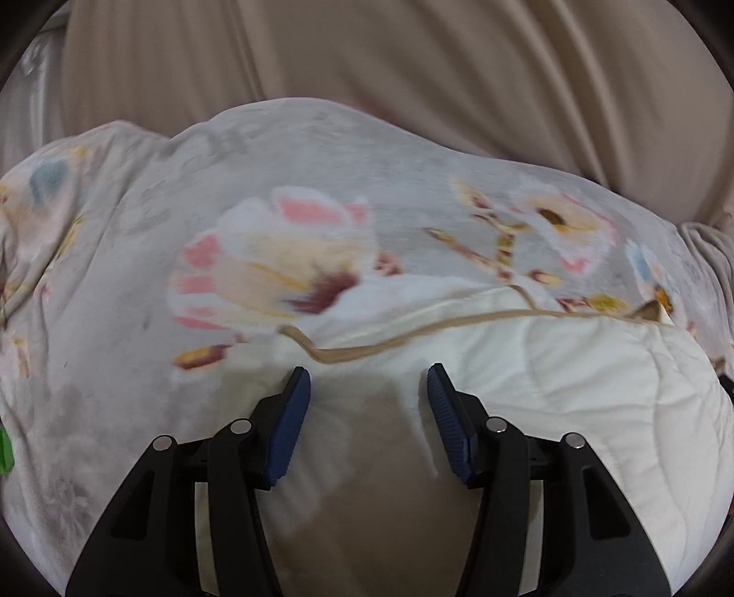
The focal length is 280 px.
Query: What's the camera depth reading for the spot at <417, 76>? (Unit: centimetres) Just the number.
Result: 28.2
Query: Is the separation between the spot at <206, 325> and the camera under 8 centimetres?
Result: no
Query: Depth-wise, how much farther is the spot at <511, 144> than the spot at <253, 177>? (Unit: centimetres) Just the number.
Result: 7.6
